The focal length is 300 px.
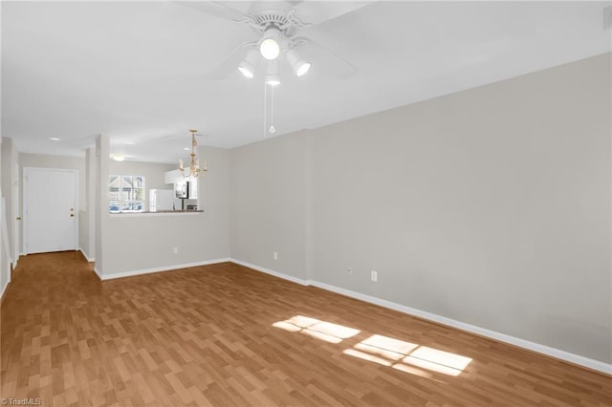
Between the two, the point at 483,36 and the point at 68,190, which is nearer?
the point at 483,36

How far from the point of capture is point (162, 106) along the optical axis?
11.6 ft

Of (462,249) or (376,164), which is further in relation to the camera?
(376,164)

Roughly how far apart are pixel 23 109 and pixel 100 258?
252 cm

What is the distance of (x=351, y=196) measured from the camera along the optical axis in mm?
4148

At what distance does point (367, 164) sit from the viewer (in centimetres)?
394

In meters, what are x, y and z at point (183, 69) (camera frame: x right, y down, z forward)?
(-1.03, -1.12, 2.52)

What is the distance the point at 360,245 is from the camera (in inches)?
159

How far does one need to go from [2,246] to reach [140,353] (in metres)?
3.21

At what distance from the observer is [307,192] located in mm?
4680

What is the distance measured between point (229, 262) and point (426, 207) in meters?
4.36

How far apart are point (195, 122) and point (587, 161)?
4.31 meters

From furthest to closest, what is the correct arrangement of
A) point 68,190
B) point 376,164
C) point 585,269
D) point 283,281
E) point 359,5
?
point 68,190 > point 283,281 > point 376,164 > point 585,269 > point 359,5

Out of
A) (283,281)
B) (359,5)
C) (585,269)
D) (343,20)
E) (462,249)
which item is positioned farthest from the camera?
(283,281)

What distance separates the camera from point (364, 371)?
92.3 inches

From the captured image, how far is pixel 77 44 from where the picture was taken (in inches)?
82.7

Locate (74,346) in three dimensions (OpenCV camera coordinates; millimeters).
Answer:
(-2084, 1285, 2713)

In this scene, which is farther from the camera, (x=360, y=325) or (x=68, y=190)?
(x=68, y=190)

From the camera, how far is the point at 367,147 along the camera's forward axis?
3941 mm

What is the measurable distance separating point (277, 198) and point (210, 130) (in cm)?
154

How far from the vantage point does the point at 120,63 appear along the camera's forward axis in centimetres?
240

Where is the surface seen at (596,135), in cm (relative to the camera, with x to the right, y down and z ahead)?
(226, -53, 235)

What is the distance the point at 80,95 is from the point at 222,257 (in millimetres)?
4011
